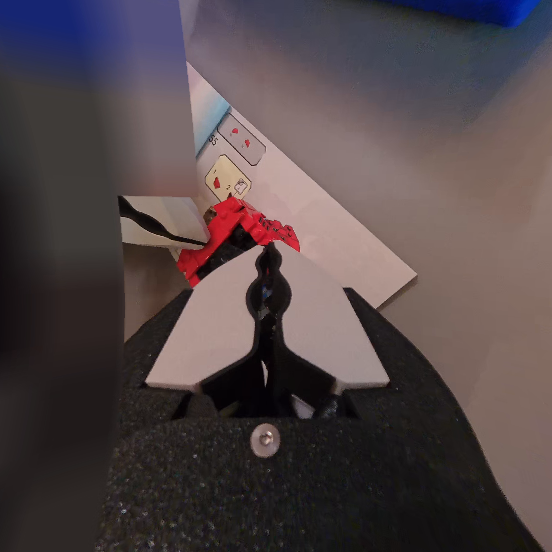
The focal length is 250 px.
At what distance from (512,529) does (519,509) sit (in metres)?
0.120

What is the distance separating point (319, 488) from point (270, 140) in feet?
0.640

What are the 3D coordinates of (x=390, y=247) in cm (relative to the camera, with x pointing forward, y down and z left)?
(14.6, -1.7, -6.5)

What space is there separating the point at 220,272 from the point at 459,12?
17.3cm

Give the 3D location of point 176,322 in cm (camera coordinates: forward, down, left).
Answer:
(8.1, 1.5, 3.2)

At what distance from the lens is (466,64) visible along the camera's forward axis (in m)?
0.129

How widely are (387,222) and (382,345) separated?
0.094 meters

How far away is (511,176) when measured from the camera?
121 millimetres

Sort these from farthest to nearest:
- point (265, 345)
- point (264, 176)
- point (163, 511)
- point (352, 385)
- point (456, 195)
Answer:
point (264, 176), point (265, 345), point (456, 195), point (352, 385), point (163, 511)

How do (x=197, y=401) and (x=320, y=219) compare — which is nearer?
(x=197, y=401)

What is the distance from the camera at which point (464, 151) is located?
0.130 m

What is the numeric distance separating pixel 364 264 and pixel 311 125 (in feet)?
0.332

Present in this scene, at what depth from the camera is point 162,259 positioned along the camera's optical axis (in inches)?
9.27

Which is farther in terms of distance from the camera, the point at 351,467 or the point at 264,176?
the point at 264,176

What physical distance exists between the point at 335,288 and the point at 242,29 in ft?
0.763

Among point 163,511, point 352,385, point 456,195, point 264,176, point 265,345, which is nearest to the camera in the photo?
point 163,511

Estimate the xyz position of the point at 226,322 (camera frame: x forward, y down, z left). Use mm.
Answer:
(81, 15, 16)

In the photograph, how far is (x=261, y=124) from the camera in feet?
0.614

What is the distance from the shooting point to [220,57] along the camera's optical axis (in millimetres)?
207

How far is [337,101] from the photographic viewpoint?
0.161 meters

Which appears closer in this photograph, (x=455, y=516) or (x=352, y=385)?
(x=455, y=516)

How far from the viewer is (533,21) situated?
0.384ft

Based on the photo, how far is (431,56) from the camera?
136 mm
